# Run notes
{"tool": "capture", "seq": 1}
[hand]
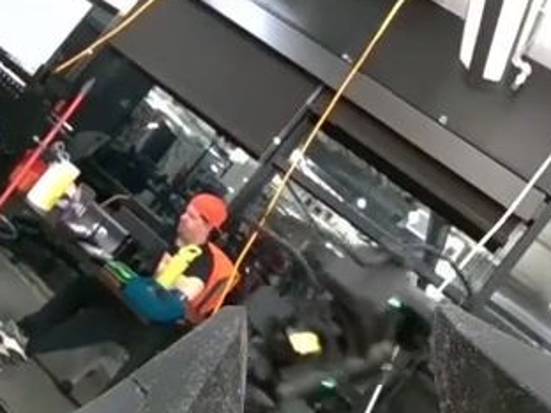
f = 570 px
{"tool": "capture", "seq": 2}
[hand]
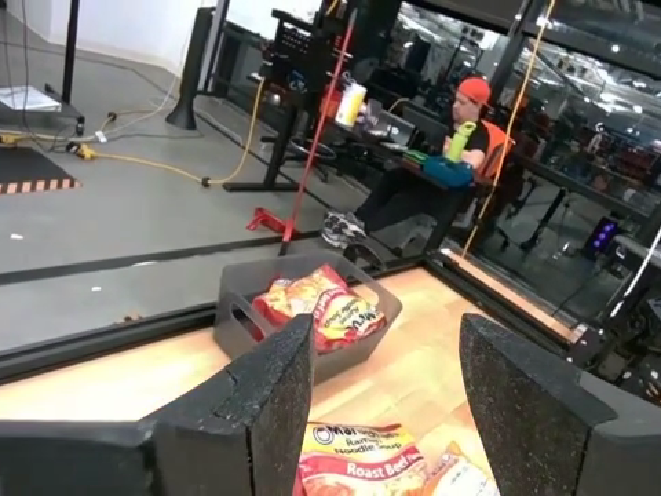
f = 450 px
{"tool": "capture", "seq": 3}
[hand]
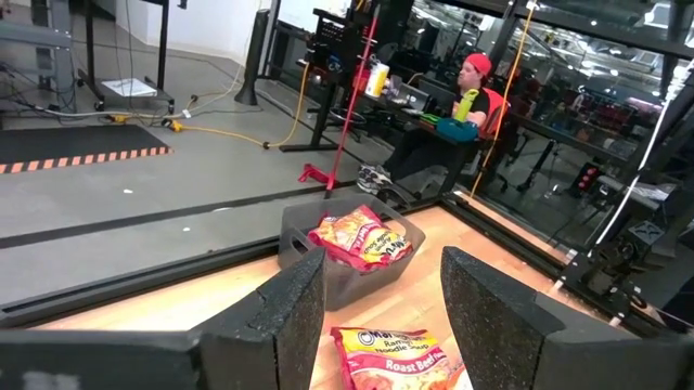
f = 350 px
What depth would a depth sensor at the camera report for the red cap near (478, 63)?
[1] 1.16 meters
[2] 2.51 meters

[2]

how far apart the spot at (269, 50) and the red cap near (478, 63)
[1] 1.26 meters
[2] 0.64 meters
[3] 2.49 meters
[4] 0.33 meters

[3]

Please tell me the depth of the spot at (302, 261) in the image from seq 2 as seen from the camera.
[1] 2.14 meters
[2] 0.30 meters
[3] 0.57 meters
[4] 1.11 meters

[3]

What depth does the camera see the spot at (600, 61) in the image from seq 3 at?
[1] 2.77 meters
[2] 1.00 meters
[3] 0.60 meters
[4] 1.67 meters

[1]

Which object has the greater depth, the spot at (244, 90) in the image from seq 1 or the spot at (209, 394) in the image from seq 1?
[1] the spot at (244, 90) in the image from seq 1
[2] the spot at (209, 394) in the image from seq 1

[1]

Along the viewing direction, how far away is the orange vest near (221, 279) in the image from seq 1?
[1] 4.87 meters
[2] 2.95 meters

[2]

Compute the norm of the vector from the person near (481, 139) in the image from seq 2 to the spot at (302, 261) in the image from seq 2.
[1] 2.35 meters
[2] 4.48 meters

[1]

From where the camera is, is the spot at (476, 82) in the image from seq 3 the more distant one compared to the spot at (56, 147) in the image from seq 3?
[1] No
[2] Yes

[2]

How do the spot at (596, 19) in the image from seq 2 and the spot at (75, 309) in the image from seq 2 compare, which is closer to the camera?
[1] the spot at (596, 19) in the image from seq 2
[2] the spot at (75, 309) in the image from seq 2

[2]

